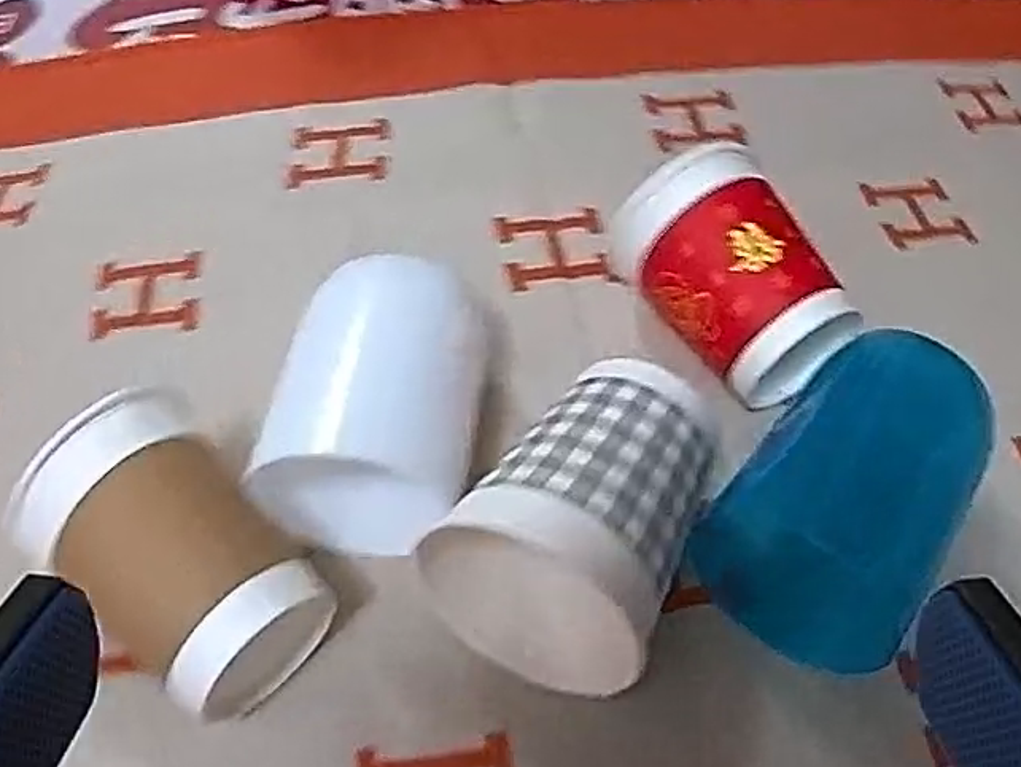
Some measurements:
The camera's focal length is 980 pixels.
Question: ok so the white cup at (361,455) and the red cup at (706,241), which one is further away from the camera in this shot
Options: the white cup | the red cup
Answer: the red cup

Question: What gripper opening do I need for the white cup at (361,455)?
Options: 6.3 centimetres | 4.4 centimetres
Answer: 6.3 centimetres

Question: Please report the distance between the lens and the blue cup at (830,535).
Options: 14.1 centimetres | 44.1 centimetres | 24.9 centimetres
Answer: 24.9 centimetres

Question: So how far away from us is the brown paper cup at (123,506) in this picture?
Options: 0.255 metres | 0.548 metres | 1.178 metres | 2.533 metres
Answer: 0.255 metres

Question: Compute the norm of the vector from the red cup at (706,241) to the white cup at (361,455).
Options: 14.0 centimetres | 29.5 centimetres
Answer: 14.0 centimetres

